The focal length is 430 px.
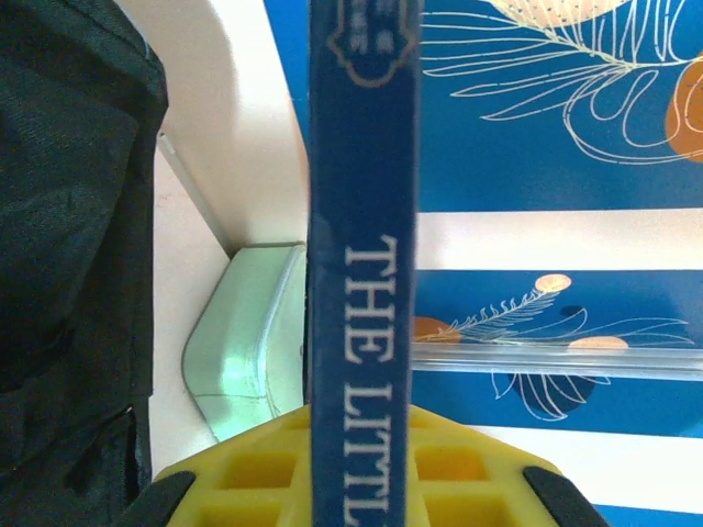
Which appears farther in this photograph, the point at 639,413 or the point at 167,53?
the point at 639,413

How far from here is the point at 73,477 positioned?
228 mm

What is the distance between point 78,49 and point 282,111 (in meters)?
0.236

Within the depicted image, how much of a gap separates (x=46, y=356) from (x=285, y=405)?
0.326 meters

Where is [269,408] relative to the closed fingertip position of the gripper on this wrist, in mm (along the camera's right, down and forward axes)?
(-90, 124, 368)

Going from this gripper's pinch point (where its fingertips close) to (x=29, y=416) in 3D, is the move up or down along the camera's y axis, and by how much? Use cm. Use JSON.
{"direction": "down", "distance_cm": 4.1}

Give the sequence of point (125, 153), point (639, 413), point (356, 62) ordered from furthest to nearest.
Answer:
point (639, 413) → point (125, 153) → point (356, 62)

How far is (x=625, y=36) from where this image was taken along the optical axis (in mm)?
331

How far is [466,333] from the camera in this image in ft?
2.543

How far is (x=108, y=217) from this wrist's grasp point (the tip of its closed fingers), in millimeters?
180

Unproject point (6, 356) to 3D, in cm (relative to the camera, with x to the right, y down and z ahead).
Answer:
(-15.7, 4.3, 19.3)

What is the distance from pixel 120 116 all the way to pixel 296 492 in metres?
0.210

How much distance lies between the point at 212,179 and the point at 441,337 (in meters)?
0.505

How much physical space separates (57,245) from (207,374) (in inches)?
11.02

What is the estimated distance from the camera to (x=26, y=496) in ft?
0.675

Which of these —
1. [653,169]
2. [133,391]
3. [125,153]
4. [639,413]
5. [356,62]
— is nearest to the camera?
[356,62]

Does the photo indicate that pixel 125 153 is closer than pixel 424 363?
Yes

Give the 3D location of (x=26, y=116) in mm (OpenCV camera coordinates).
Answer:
(-126, -56, 166)

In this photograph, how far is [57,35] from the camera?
0.596 feet

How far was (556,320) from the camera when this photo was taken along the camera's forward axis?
704 millimetres

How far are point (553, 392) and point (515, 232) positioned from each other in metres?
0.398

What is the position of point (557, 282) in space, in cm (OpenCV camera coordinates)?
(29.4, 3.1, 61.7)

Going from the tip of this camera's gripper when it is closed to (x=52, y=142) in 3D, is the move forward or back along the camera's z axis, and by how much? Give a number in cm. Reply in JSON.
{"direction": "forward", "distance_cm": 8.3}

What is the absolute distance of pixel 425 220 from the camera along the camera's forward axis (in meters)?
0.530

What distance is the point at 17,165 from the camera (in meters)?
0.166

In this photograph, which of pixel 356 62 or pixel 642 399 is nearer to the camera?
pixel 356 62

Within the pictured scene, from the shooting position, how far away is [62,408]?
0.736 ft
